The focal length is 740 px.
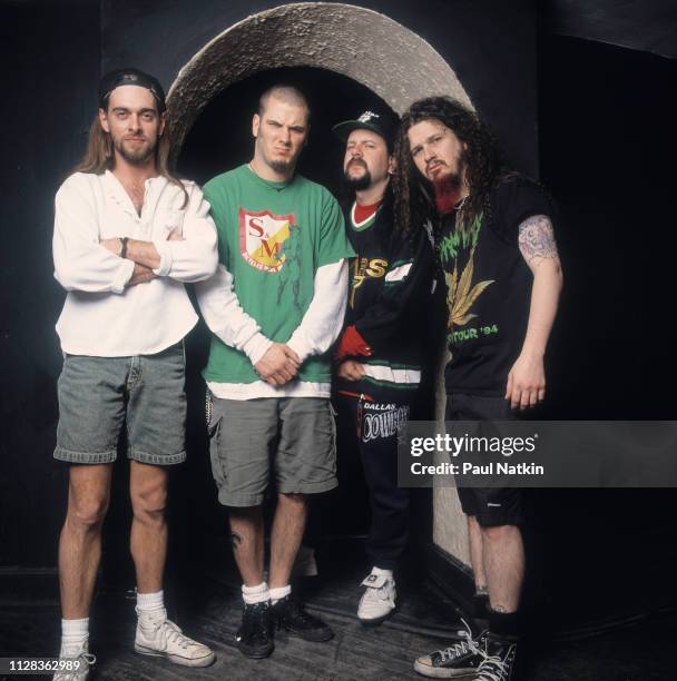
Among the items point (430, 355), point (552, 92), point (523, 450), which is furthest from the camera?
point (552, 92)

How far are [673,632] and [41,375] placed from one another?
266 cm

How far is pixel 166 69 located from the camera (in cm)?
273

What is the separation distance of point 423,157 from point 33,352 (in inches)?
69.6

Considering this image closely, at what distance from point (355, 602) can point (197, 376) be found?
1.21m

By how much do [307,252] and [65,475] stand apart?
1418 millimetres

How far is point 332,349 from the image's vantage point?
2820 mm

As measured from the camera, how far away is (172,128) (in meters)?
2.86

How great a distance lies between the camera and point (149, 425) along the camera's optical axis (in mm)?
2385

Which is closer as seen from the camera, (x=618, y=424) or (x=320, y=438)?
(x=320, y=438)

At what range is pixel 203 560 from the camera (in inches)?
135

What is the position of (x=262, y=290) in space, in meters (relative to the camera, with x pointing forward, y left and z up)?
(2.57, 0.27, 0.17)

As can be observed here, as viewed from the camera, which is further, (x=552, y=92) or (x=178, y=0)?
(x=552, y=92)

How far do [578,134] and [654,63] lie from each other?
645mm

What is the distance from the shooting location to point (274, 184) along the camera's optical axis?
8.61ft

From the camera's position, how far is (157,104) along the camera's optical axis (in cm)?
243

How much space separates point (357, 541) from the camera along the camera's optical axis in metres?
3.67

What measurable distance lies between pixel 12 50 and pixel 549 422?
3.22m

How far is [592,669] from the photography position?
248cm

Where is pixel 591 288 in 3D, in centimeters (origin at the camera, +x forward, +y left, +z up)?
(414, -142, 29)

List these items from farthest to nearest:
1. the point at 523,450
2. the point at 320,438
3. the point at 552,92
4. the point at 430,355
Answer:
the point at 552,92 > the point at 430,355 > the point at 320,438 > the point at 523,450

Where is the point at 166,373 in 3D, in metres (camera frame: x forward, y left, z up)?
(2.39, 0.56, -0.11)

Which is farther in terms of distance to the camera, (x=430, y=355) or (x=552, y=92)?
(x=552, y=92)
